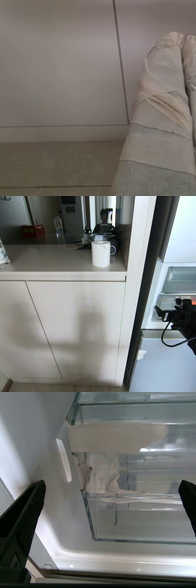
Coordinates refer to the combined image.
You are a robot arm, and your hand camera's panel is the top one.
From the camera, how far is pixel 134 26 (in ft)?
2.662

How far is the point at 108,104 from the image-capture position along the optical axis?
3.564 ft

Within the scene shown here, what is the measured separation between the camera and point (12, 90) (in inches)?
40.78

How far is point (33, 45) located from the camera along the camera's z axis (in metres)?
0.881

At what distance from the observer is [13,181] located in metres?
1.242

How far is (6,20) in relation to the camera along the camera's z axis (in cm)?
81.2

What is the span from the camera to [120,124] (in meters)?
1.172

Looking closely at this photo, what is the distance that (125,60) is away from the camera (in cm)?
91.3
